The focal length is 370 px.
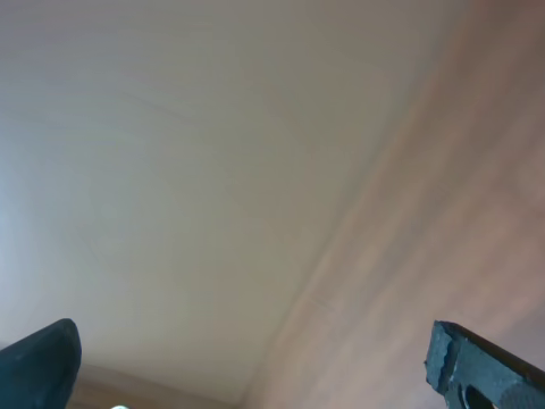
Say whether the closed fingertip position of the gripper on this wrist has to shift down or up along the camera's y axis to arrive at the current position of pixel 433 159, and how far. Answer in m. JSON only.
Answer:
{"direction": "up", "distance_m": 0.089}

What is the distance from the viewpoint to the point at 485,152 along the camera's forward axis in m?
0.358

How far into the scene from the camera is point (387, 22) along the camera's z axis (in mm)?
524

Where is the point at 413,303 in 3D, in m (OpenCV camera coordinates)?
(0.148, 0.105, 0.392)

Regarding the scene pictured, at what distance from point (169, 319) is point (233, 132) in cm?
53.6

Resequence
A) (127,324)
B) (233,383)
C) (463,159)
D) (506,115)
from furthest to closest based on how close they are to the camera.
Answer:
(233,383)
(127,324)
(463,159)
(506,115)

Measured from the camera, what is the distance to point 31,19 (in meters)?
0.560

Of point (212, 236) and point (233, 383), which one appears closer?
point (212, 236)

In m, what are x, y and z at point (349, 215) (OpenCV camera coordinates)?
(0.140, 0.020, 0.684)

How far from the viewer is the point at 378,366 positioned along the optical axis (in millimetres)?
418

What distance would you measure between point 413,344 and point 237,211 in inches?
16.92

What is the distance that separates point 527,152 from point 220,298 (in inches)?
27.33

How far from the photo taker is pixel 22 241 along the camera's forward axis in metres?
0.813

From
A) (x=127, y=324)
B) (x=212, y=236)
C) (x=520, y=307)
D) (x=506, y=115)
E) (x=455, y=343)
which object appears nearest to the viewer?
(x=455, y=343)

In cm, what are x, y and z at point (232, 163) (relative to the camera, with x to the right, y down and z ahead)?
(-7.4, -7.5, 66.6)

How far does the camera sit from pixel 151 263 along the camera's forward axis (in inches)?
32.22

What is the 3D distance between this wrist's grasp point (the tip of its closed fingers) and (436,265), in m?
0.329

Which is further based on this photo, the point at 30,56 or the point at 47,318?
the point at 47,318

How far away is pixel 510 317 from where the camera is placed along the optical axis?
0.270 metres

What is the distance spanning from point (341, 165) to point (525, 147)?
1.157 feet

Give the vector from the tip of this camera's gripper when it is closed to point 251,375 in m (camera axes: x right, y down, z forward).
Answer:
(-0.055, 0.432, 0.907)

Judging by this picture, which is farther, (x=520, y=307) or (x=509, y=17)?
(x=509, y=17)

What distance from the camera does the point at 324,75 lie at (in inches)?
22.47

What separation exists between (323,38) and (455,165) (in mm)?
276

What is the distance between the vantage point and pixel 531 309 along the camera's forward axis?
0.838 feet

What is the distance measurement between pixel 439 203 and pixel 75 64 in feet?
1.926

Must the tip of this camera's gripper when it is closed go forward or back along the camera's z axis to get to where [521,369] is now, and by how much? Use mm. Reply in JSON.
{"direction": "back", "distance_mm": 26}
